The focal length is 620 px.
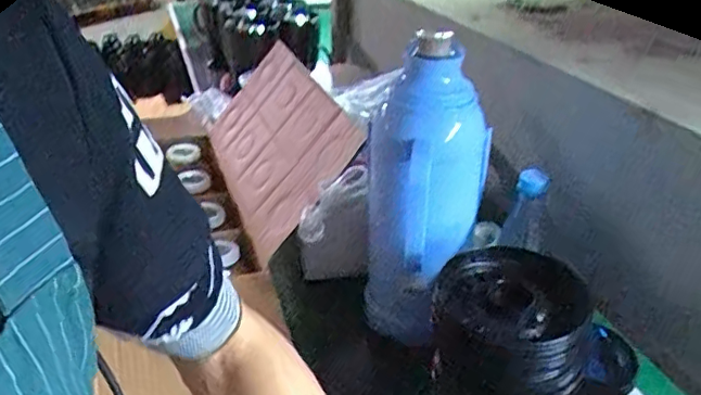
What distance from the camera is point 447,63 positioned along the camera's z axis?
669 mm

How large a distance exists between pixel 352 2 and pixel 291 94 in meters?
0.494

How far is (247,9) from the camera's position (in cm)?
158.5

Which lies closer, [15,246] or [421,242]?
[15,246]

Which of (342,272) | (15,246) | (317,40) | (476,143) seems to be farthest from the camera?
(317,40)

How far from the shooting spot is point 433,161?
64.9cm

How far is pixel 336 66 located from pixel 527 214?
768 mm

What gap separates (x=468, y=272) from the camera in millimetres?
636

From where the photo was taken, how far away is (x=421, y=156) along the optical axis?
64.7 cm

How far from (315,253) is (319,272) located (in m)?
0.028

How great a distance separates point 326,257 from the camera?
84.6 centimetres

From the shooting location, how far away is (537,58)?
2.759 feet

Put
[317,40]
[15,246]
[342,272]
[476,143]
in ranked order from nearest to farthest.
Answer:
[15,246] → [476,143] → [342,272] → [317,40]

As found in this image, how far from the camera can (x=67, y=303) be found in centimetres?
25.5

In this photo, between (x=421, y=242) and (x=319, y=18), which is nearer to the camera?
(x=421, y=242)

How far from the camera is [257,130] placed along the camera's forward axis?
1001mm

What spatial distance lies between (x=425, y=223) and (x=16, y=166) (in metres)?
0.486

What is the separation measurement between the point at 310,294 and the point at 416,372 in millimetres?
215

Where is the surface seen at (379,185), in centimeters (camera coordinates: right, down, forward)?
(3.4, -1.5, 71.9)

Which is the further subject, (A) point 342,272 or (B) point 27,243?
(A) point 342,272

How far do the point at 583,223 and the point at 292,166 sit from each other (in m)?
0.410

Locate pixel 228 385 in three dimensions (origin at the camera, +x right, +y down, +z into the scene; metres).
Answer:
(-0.081, 0.125, 0.409)

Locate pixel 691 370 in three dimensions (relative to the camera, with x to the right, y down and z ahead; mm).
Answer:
(367, 186, 663)
